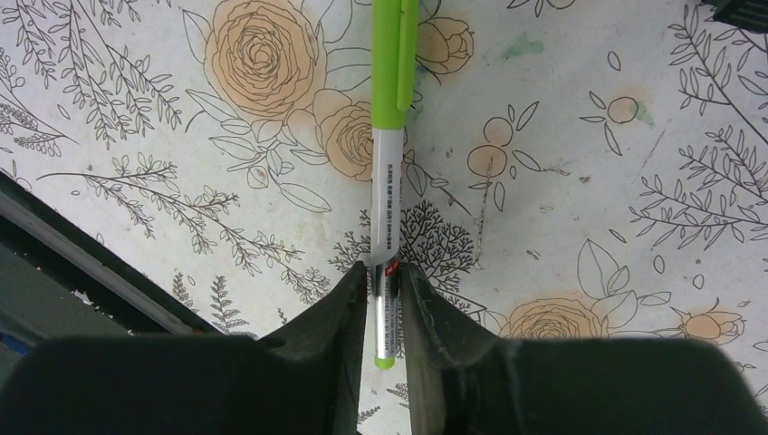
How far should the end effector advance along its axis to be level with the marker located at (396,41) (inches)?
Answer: Around 1.0 in.
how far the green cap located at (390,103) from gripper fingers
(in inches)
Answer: Around 2.5 in.
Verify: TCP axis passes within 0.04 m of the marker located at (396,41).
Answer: Nope.
